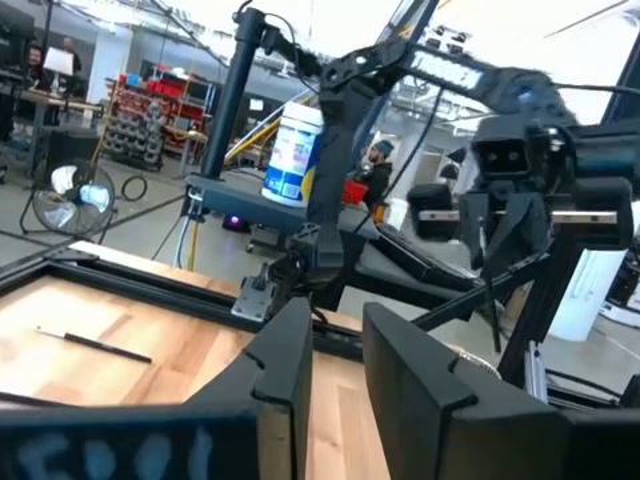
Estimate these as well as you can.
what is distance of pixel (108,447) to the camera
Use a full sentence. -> Pixel (108,447) appears at a camera distance of 35 mm.
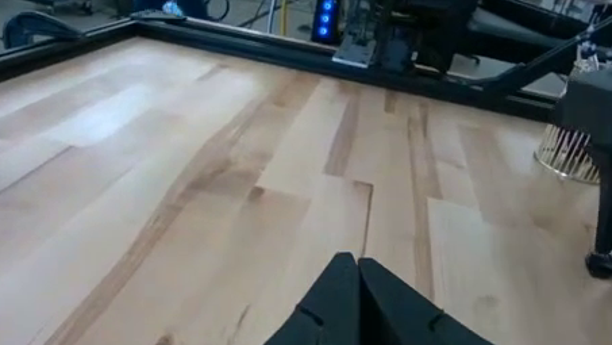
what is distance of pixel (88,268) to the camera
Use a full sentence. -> Pixel (88,268) appears at a camera distance of 228 mm.
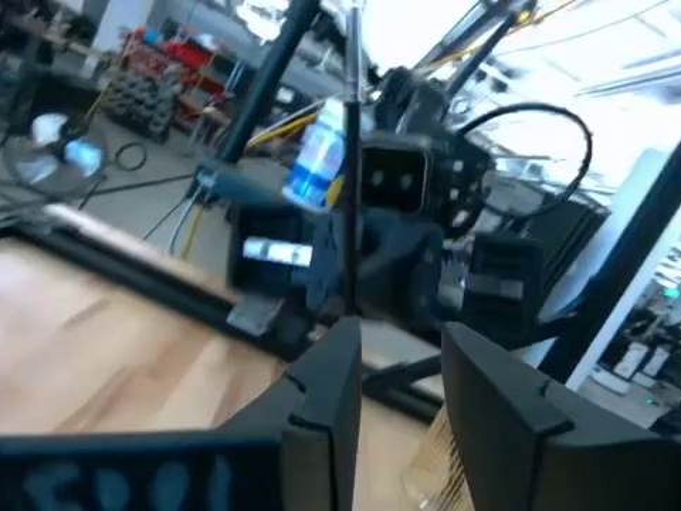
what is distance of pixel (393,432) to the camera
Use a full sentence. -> Pixel (393,432) appears at a camera distance of 575 mm.
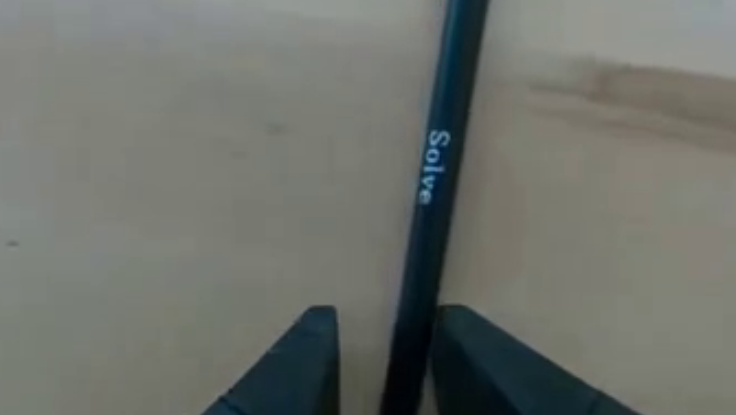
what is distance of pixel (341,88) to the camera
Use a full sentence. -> Pixel (341,88) appears at a camera distance of 114 mm.
